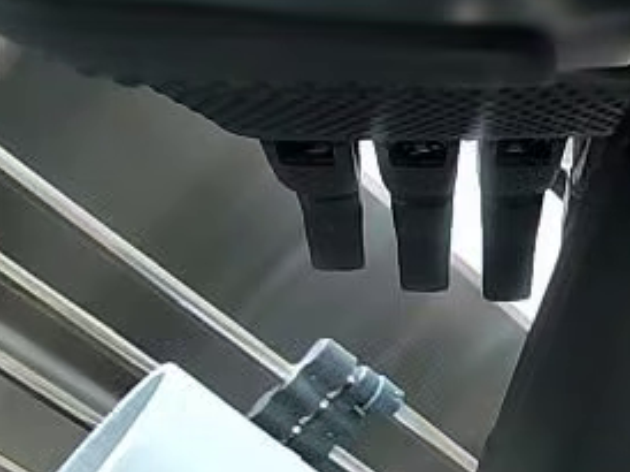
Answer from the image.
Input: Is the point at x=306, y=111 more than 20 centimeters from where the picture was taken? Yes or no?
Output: No.
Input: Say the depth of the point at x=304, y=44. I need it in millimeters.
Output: 56 millimeters.
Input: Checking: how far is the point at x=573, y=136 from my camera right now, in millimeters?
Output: 85 millimeters.
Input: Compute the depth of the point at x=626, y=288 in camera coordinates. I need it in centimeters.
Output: 5.7 centimeters.
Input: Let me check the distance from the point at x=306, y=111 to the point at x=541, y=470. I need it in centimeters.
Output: 4.8 centimeters.
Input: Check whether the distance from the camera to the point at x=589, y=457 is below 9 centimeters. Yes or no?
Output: Yes.
